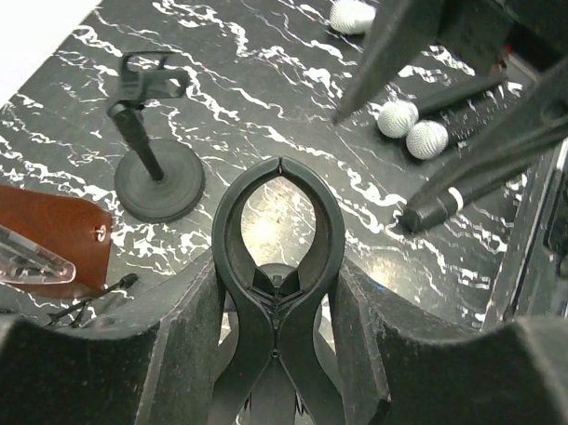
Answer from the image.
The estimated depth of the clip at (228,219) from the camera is 0.117m.
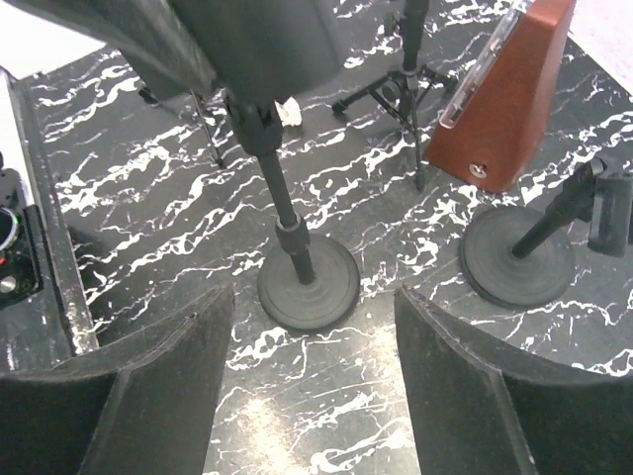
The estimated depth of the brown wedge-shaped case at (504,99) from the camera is 0.341m.
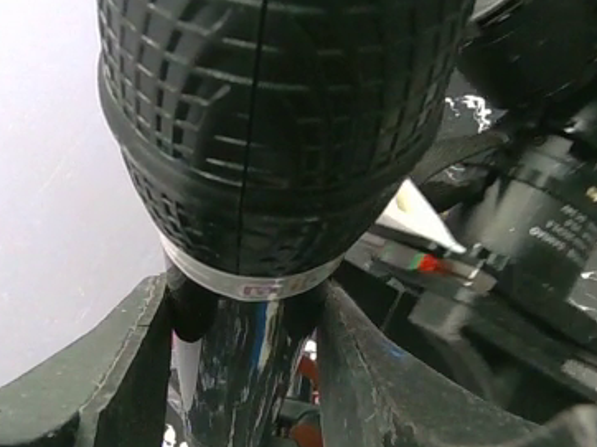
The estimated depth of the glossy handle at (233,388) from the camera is 0.146m.
